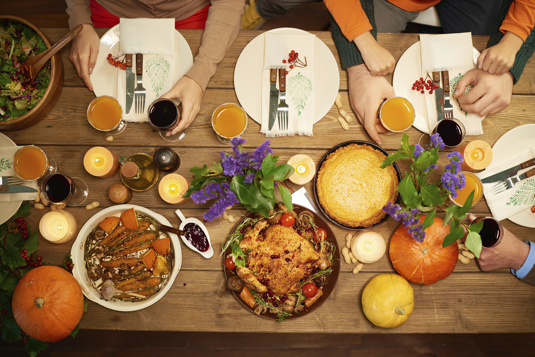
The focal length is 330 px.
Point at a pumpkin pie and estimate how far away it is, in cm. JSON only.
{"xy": [356, 186], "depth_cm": 89.8}
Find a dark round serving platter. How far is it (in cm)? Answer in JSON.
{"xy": [325, 288], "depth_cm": 89.6}
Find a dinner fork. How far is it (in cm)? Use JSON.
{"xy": [283, 101], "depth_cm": 94.2}
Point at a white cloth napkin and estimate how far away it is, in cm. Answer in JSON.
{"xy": [293, 82], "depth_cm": 94.8}
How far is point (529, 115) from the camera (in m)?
0.97
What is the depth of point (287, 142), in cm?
95.6
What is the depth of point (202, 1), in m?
1.06
